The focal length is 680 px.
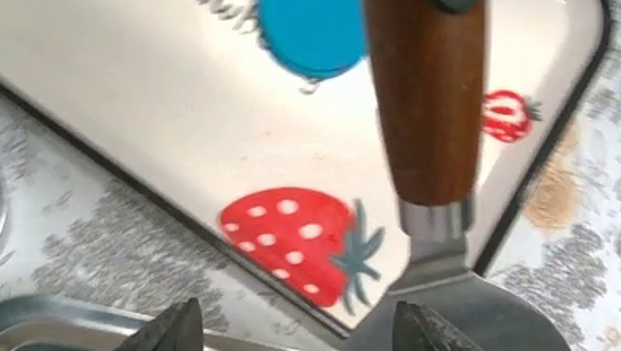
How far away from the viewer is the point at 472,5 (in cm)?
12.5

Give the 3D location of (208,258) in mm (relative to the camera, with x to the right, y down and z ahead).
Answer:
(-49, 40, 322)

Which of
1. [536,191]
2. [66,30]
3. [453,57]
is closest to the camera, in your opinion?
[453,57]

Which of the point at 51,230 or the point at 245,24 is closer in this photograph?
the point at 51,230

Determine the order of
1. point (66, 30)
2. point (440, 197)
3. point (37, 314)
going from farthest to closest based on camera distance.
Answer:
point (66, 30)
point (37, 314)
point (440, 197)

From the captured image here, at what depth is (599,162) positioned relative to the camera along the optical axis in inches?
16.01

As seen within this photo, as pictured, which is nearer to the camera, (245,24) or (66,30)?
(66,30)

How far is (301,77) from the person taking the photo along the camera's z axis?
13.85 inches

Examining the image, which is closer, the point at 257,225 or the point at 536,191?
the point at 257,225

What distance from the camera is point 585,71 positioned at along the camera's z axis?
0.398 metres

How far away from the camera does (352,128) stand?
35.6 centimetres

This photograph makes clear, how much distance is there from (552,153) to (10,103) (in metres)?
0.282

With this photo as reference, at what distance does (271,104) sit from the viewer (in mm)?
344

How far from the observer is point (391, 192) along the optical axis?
356mm

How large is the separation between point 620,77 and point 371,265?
20.7cm

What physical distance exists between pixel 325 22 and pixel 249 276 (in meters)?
0.136

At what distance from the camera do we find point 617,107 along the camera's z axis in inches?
16.46

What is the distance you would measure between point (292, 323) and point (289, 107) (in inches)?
4.25

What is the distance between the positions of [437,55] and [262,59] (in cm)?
22.2

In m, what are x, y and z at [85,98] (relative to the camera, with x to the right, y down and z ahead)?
(-0.103, -0.035, 0.315)

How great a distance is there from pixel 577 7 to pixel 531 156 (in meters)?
0.101

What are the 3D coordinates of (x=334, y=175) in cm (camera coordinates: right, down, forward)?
(1.2, 0.1, 34.8)

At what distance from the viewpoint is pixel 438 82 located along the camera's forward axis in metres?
0.137
